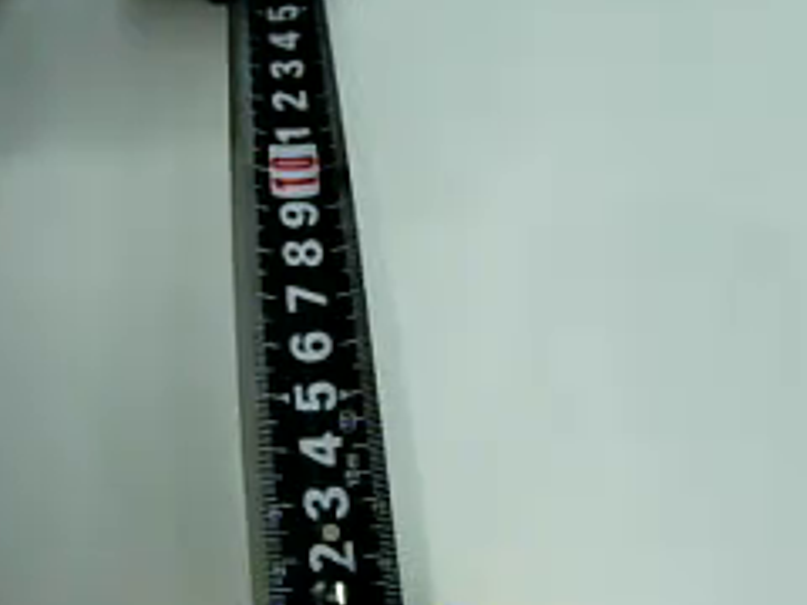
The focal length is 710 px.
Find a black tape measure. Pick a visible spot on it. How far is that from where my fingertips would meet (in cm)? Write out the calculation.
Where the fingertips would meet: at (364, 599), depth ≈ 12.5 cm
Black tape measure: at (317, 462), depth ≈ 11.8 cm
Ahead = object depth - fingertip depth = 11.8 - 12.5 = -0.7 cm
Right of the fingertips ≈ -0.8 cm
Down from the fingertips ≈ -3.0 cm
Distance = sqrt(ahead^2 + right^2 + down^2) = sqrt((-0.7)^2 + (-0.8)^2 + (-3.0)^2) = 3.2 cm
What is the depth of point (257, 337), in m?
0.128
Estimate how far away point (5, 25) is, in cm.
18.7
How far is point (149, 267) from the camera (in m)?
0.154
